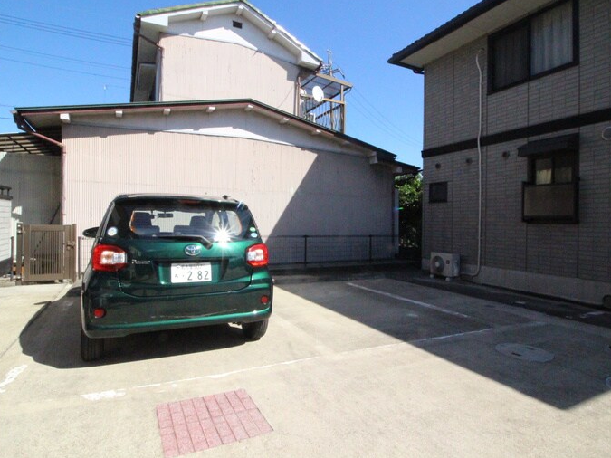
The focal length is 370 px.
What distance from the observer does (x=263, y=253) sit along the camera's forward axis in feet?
12.0

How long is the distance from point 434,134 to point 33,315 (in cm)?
901

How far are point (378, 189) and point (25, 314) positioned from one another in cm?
953

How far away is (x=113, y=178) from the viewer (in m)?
8.29

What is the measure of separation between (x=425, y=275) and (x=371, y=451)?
7.51 m

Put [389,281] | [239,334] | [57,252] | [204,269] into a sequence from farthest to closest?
1. [389,281]
2. [57,252]
3. [239,334]
4. [204,269]

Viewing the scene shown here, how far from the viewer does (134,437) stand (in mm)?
2244

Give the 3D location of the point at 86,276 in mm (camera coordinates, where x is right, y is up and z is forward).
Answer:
(-1991, -431, 3317)

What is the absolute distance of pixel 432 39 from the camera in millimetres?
8522

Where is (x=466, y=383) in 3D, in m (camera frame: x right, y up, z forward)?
(1.35, -1.29, 3.08)

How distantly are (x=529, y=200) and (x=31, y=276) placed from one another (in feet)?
31.2

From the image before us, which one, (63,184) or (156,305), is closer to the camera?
(156,305)

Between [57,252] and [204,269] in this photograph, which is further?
[57,252]

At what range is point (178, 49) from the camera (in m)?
11.6

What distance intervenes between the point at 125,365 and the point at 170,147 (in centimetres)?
656

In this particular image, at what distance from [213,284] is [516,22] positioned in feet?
26.4

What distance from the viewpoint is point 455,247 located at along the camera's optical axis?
8705mm

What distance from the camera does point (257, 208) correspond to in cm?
987

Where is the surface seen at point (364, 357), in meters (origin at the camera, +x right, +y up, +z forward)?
(0.59, -1.28, 3.66)

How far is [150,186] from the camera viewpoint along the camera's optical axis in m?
8.64

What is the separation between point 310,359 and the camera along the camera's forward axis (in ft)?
11.8

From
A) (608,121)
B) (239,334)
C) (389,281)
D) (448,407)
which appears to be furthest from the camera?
(389,281)

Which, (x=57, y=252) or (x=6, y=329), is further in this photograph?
(x=57, y=252)
